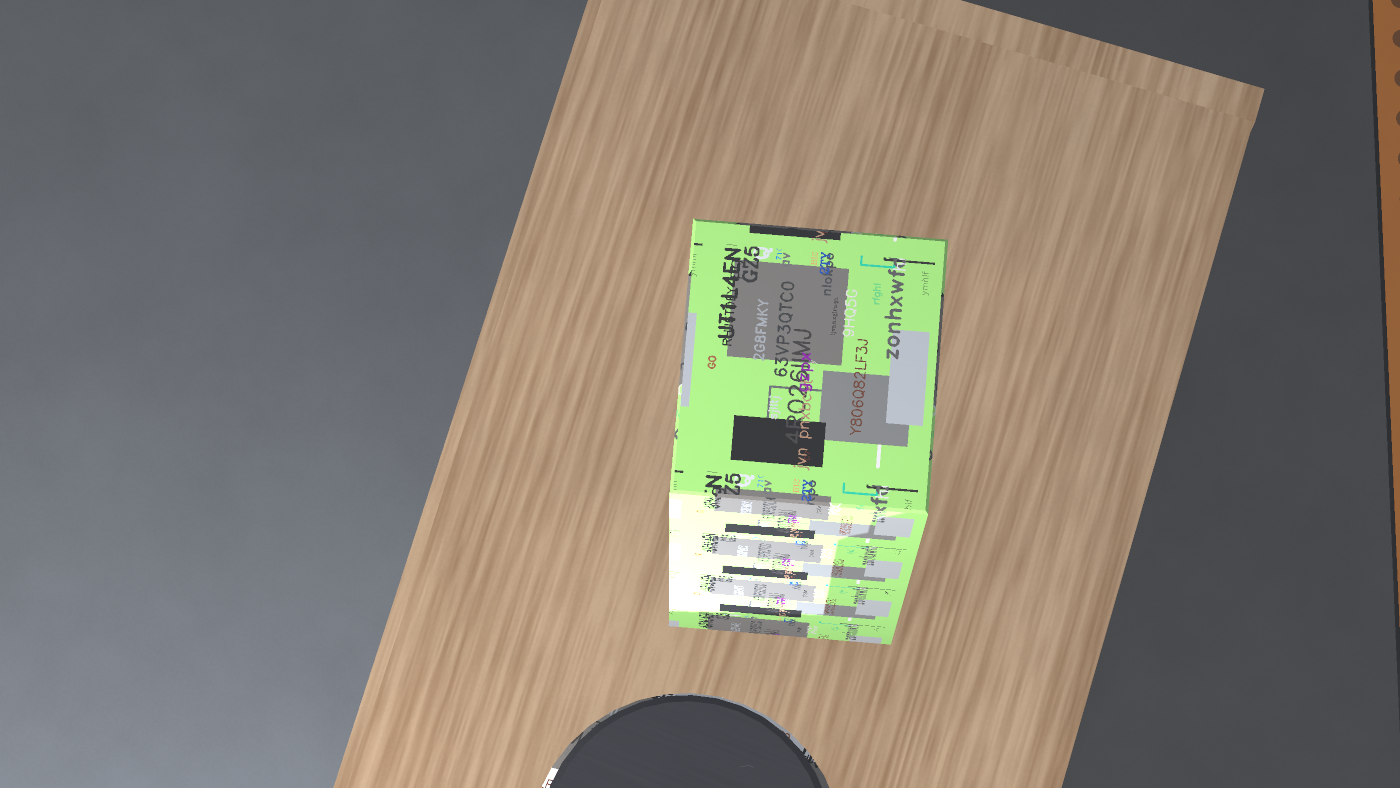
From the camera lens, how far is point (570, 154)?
140.5cm

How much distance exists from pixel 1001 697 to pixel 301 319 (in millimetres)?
445

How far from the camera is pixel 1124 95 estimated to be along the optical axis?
1.411m

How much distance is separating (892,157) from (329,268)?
15.01 inches

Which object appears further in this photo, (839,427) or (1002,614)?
(1002,614)

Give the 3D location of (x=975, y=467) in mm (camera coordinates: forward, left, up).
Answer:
(1385, -82, -22)

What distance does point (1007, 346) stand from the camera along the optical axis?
54.85 inches

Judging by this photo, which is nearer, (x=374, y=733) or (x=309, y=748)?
(x=374, y=733)

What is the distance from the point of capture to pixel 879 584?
127.9 cm

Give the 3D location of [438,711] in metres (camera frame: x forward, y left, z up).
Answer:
(1.367, 0.077, -0.094)

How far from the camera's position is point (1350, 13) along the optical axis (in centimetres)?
175.7

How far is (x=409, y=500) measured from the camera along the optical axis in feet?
5.618

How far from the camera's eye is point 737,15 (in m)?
1.415

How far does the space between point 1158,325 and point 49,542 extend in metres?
0.496

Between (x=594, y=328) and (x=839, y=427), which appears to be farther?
(x=594, y=328)

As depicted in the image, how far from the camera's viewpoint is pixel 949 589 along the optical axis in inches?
54.20

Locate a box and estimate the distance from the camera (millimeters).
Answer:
(803, 429), 1183 millimeters

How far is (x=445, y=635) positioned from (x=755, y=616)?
0.096 metres
